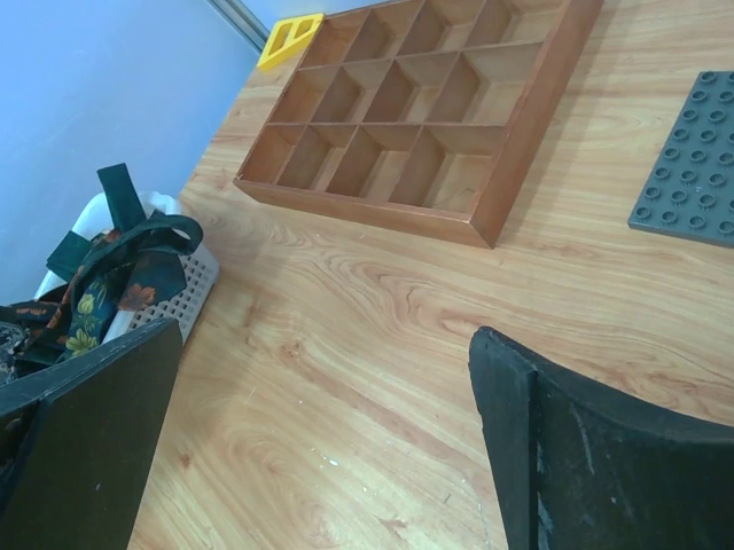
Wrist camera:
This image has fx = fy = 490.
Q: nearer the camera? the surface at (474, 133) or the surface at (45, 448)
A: surface at (45, 448)
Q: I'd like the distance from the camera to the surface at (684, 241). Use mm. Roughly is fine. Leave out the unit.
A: 332
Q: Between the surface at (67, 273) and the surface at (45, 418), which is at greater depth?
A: surface at (67, 273)
